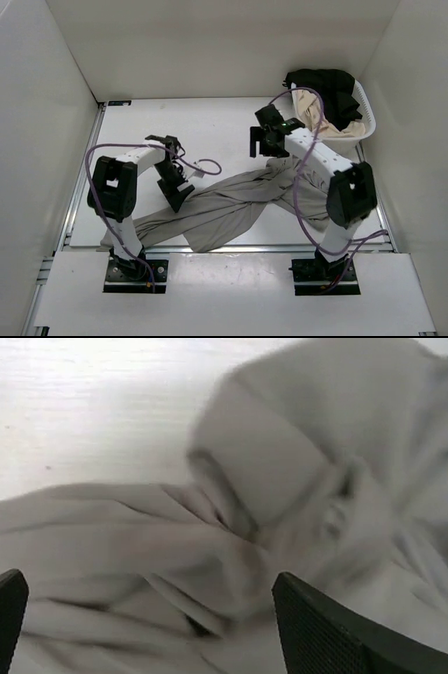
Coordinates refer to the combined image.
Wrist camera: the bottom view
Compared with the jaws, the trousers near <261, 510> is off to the right.
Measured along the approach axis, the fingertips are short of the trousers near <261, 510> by 84 millimetres.
